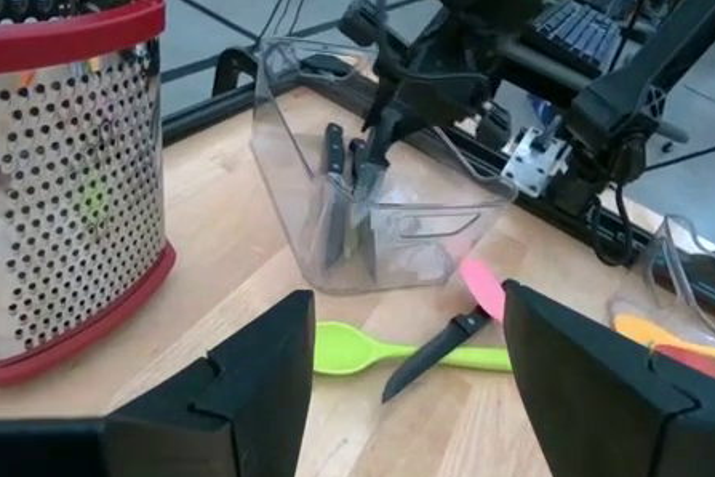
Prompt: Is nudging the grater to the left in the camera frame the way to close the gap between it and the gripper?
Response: no

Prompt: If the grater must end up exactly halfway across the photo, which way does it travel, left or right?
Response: right

